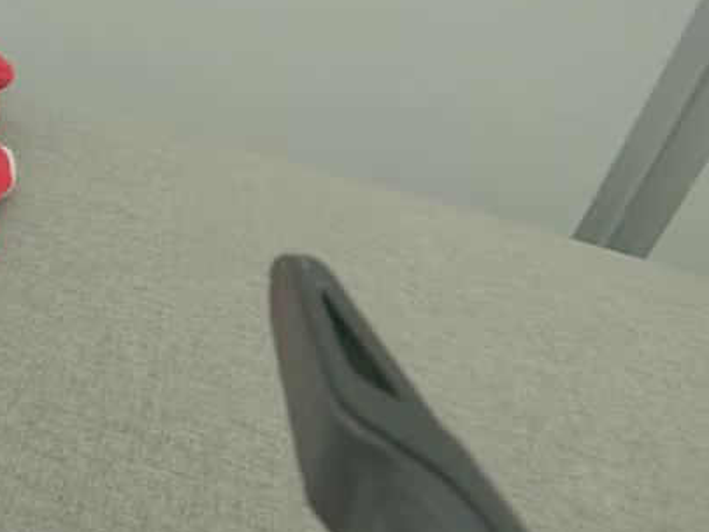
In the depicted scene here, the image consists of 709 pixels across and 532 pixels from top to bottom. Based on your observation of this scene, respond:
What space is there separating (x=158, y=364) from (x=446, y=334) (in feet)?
0.44

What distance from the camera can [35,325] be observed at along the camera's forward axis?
29.4 centimetres

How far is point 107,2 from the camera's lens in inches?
29.76

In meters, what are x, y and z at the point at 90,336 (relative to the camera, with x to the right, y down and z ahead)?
(-0.093, 0.026, 0.302)

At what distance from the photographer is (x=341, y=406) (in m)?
0.09

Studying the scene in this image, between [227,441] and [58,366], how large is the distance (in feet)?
0.20

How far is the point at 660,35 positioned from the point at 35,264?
0.63m

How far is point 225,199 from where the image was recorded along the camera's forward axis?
429 millimetres

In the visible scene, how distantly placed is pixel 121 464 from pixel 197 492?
0.080ft

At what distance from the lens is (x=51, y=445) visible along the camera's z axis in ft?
0.83

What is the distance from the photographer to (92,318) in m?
0.31

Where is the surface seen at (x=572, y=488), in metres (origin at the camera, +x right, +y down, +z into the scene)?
(0.070, 0.075, 0.329)

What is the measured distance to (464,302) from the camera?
1.375ft

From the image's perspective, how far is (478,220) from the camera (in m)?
0.52

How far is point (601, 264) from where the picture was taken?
52.5cm

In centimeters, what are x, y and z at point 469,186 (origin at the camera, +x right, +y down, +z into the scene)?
(9.9, -7.4, 85.8)

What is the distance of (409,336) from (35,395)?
0.532 feet
